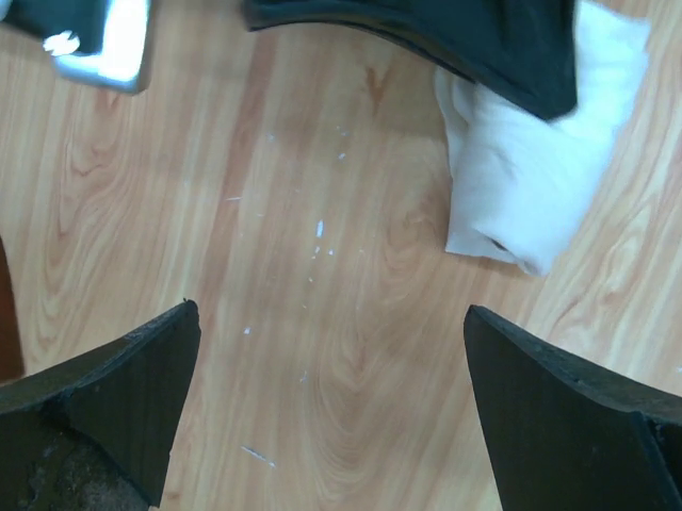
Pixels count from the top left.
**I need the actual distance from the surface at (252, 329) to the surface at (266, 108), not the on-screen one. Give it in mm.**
~119 mm

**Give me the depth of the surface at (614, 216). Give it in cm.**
~19.9 cm

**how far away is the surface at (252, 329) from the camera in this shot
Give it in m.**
~0.252 m

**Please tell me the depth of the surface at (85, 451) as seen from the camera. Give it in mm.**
~79 mm

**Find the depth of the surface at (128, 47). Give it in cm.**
~13.2 cm

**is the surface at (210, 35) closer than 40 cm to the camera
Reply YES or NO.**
YES

